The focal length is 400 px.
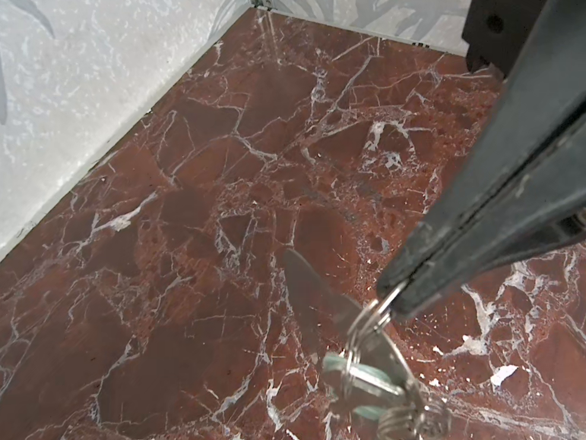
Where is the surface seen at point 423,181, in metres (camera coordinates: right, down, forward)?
(0.158, -0.042, 0.467)

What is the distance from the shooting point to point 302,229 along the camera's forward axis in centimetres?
46.0

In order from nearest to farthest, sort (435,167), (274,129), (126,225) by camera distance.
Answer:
1. (435,167)
2. (126,225)
3. (274,129)

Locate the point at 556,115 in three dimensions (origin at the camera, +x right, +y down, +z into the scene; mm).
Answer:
(58, -21, 83)

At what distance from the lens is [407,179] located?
0.473 m

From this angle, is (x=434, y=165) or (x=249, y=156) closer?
(x=434, y=165)

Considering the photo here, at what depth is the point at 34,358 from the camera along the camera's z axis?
0.433 m

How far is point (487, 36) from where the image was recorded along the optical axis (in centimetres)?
12.9

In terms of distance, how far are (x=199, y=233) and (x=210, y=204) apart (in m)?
0.040

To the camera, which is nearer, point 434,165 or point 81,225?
point 434,165

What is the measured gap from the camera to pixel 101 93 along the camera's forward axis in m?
0.603

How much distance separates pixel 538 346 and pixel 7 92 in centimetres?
63.0

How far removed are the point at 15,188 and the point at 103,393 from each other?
294 millimetres

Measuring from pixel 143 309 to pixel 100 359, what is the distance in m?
0.059

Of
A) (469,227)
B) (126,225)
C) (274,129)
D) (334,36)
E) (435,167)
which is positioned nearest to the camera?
(469,227)

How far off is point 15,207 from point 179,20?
14.08 inches

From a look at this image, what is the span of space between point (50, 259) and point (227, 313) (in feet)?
0.777

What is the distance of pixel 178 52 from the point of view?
0.684 m

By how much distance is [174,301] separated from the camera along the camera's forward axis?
43.9 centimetres

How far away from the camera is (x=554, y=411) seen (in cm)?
31.4

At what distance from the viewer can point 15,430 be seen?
39.5cm

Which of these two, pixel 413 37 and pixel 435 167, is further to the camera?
pixel 413 37

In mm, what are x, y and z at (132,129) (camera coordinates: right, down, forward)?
(-227, -120, 606)
